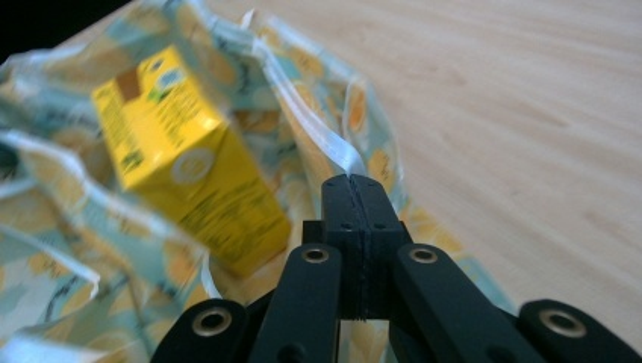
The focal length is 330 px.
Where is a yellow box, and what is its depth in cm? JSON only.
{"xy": [180, 158], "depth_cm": 10.9}
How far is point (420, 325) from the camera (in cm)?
5.8
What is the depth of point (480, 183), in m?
0.197
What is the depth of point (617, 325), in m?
0.148
